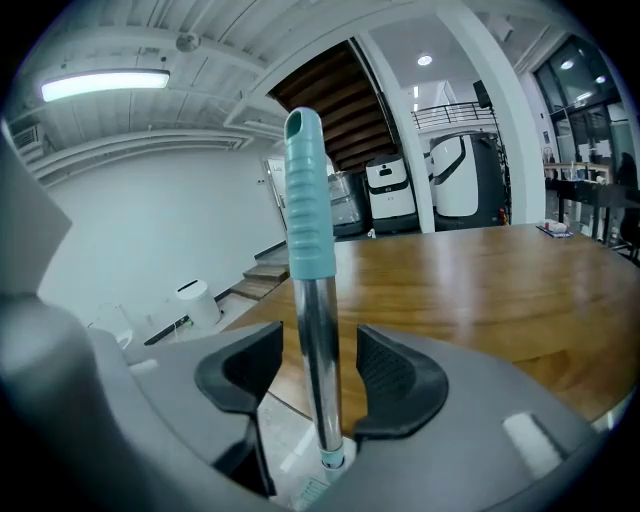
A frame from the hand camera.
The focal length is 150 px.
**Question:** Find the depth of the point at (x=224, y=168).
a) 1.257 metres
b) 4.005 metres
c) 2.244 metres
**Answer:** c)

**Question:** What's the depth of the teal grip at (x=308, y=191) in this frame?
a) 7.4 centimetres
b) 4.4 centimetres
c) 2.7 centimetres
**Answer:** a)

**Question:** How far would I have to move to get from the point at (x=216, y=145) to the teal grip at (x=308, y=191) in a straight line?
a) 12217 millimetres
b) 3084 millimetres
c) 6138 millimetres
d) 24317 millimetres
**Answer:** b)

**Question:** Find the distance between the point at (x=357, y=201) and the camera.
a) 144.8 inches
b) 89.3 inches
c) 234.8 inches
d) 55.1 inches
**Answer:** b)

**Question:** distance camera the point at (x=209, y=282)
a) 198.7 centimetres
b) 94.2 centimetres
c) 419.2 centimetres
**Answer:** a)

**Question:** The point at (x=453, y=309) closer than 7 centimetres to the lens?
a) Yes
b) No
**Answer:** b)

